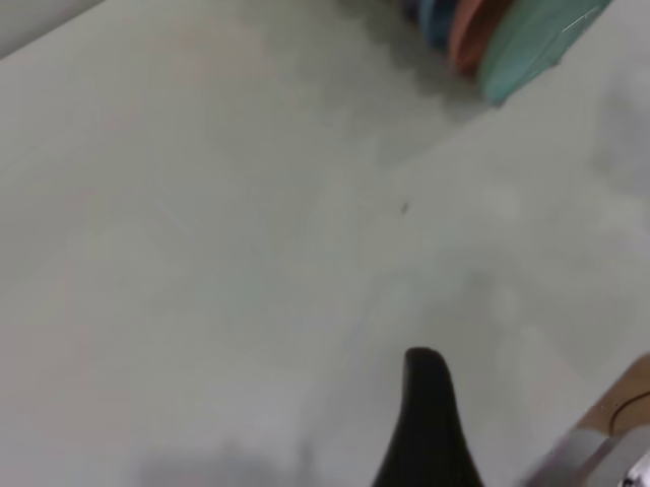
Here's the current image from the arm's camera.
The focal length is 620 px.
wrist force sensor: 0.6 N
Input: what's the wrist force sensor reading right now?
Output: the wrist force sensor reads 0.6 N.
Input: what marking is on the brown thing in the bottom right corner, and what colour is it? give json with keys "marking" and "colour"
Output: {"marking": "thin curved line", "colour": "black"}
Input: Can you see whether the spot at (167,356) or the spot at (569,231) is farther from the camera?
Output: The spot at (569,231)
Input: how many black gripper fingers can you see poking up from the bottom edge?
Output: there's just one black finger in view.
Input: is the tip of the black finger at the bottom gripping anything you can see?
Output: no, there's nothing to be seen gripped at its tip.
